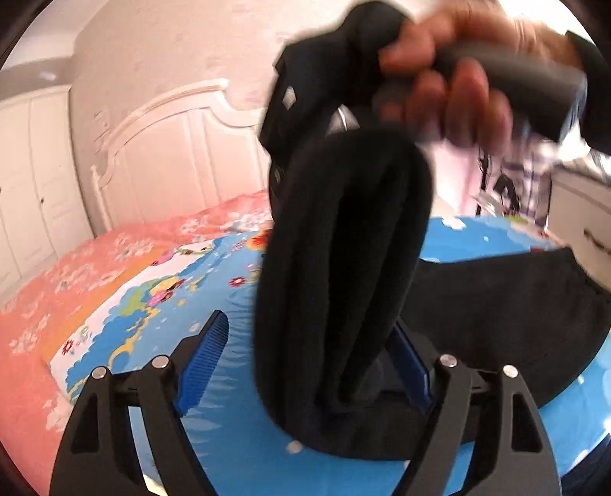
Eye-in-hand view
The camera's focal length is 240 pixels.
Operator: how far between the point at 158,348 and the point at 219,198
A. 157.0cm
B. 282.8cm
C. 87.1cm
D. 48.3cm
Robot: C
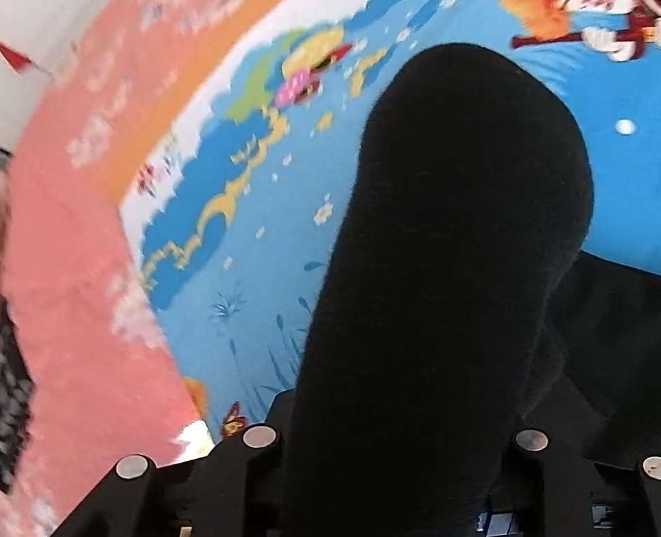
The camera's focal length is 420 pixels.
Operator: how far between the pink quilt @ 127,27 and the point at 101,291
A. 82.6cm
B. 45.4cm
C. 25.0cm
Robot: A
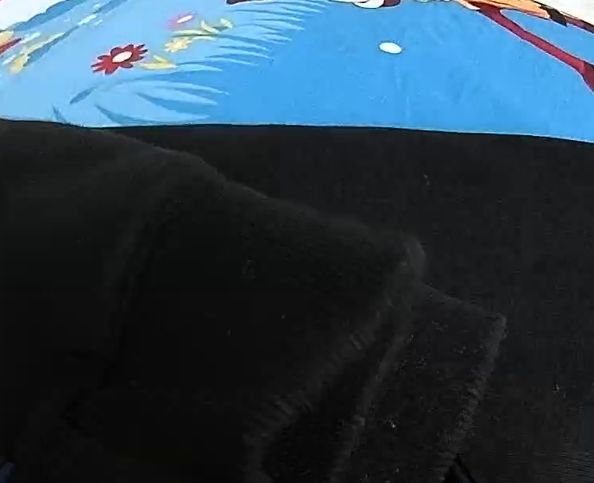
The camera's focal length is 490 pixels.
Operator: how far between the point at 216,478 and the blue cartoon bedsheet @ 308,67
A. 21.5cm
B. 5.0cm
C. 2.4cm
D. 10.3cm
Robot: A
